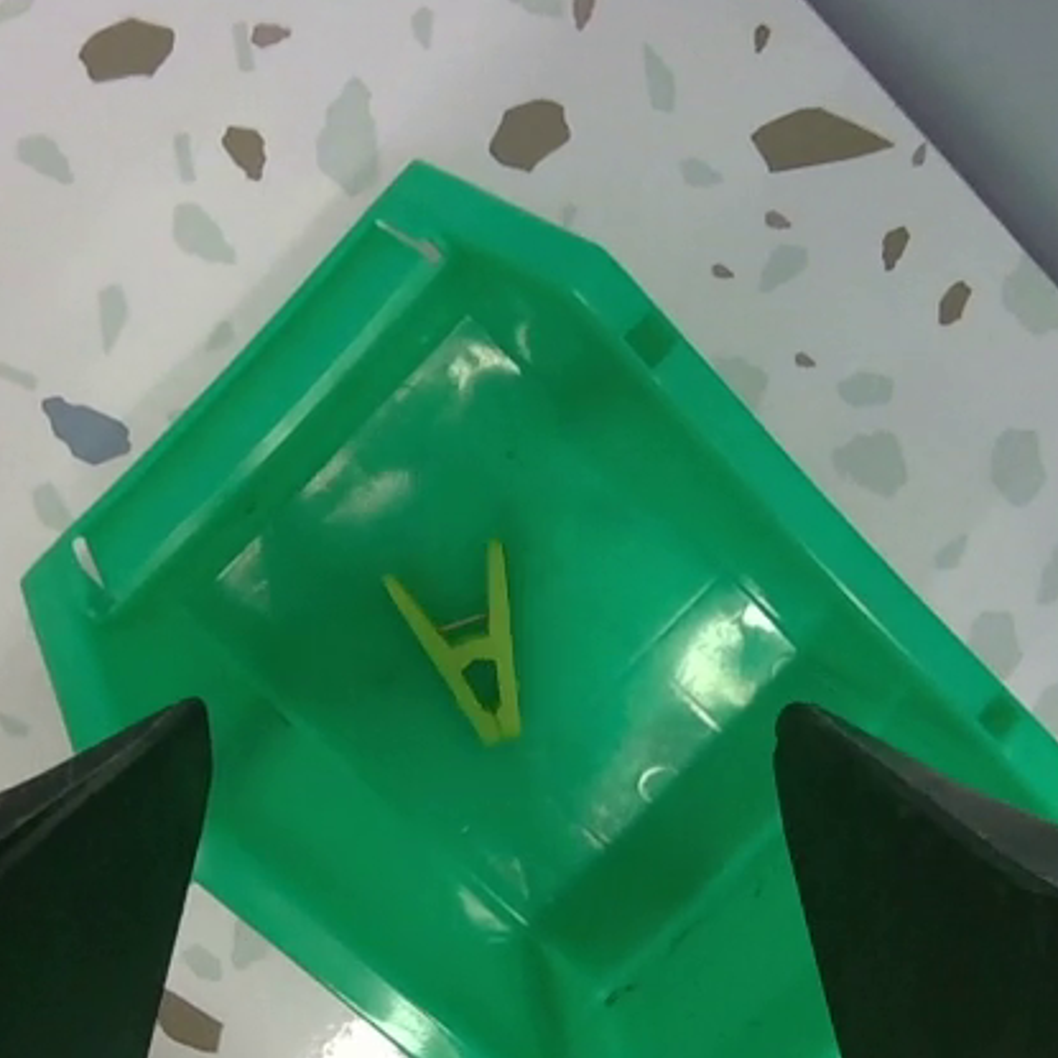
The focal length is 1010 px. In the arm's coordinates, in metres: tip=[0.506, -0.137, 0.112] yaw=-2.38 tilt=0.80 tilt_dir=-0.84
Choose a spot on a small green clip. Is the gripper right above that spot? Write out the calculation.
Small green clip: pixel (455, 656)
Where the gripper would land: (482, 656)
Gap right in the image ≈ -0.006 m
Gap up in the image ≈ 0.001 m
Image right, in the arm's axes = (cos(yaw), sin(yaw)) = (cos(-2.38), sin(-2.38)) = (-0.724, -0.690)
Image up, in the arm's axes = (-sin(yaw), cos(yaw)) = (0.690, -0.724)
Move = gap right × image right + gap up × image up = -0.006 × (-0.724, -0.690) + 0.001 × (0.690, -0.724) = (0.005, 0.003) m
Goal = tip + move = (0.506, -0.137) + (0.005, 0.003) = (0.511, -0.134) m
Distance to move = √(0.005² + 0.003²) = 0.006 m
Lined up (within 0.02 m)? 0.006 < 0.02, so yes
